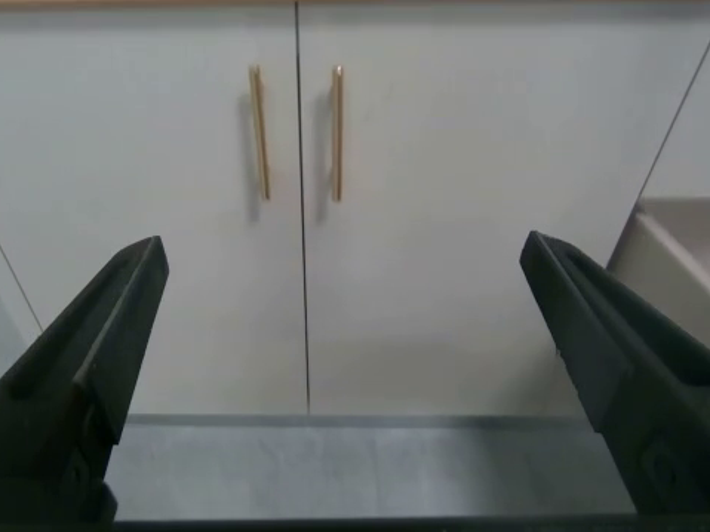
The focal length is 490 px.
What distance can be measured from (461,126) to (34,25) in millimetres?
432

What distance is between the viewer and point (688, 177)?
1.947 feet

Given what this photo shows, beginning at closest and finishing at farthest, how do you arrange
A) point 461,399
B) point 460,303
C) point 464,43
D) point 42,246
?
point 464,43 → point 42,246 → point 460,303 → point 461,399

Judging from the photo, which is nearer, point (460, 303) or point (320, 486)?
point (460, 303)

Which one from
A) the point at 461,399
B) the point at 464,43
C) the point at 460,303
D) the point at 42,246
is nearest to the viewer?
the point at 464,43

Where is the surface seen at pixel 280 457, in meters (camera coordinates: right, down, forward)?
(-0.149, 0.376, 0.922)

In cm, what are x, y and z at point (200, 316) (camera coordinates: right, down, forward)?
(-22.6, 7.3, 67.6)

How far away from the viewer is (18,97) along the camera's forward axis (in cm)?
45.6

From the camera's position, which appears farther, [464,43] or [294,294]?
[294,294]

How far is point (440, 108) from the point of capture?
508mm

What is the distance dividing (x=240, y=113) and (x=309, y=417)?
584 millimetres

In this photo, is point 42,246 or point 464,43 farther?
point 42,246

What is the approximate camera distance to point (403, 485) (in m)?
0.889

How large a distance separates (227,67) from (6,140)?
0.859 feet

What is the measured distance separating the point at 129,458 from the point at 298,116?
2.499 ft

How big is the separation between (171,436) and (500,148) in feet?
2.680

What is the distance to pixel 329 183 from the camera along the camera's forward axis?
1.816 ft

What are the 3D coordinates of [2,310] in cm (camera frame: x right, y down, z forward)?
(-50.5, 6.3, 63.0)

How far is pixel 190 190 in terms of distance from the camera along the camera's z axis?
1.780 ft

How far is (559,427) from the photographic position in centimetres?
100.7

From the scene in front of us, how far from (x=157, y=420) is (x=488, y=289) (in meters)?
0.698

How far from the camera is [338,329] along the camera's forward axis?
0.718 metres

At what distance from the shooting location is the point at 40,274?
0.603 meters
